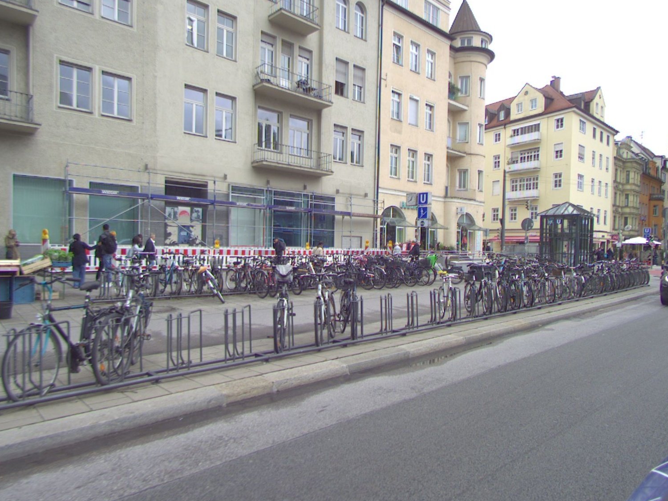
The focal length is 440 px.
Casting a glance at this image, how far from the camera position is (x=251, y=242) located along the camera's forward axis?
78.5 ft

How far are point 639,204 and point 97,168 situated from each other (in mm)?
74904

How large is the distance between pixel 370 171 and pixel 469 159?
12234 millimetres

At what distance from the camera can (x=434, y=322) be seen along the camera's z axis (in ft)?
27.9

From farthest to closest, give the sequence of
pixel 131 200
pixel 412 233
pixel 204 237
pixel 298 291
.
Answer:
1. pixel 412 233
2. pixel 204 237
3. pixel 131 200
4. pixel 298 291

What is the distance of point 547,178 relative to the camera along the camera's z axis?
56147mm

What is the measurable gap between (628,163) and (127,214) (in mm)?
72073

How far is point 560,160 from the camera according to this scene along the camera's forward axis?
180 ft

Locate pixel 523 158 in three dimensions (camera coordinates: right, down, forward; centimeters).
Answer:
(2459, -1153, 5903)

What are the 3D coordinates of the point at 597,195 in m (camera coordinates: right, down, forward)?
(33.98, -6.84, 59.19)

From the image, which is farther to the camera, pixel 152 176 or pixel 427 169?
pixel 427 169

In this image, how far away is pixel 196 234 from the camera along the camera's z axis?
20.9 meters

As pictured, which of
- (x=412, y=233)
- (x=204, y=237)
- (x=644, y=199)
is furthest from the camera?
(x=644, y=199)

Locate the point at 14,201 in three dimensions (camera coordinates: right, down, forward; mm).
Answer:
(-11924, -1769, 15865)

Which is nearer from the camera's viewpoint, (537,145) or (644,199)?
(537,145)

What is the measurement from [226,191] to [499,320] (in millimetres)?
16153

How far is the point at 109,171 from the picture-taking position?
59.5ft

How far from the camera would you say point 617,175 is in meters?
64.5

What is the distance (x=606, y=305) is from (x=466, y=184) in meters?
26.3

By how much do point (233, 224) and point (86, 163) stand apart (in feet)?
25.1

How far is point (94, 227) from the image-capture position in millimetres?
16713

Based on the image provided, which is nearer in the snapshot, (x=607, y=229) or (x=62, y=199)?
(x=62, y=199)

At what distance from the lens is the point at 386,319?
30.6 ft
